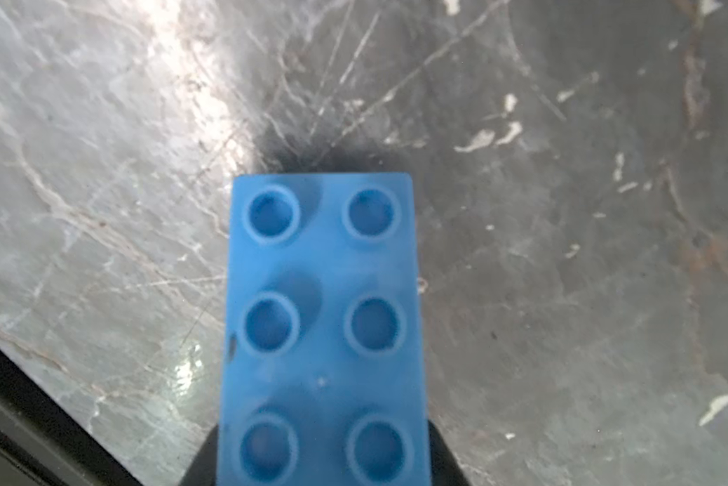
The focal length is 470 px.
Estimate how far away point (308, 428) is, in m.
0.071
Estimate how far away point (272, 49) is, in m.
0.083
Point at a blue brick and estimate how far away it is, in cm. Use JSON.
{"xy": [322, 447], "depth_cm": 7.0}
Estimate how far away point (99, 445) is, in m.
0.165
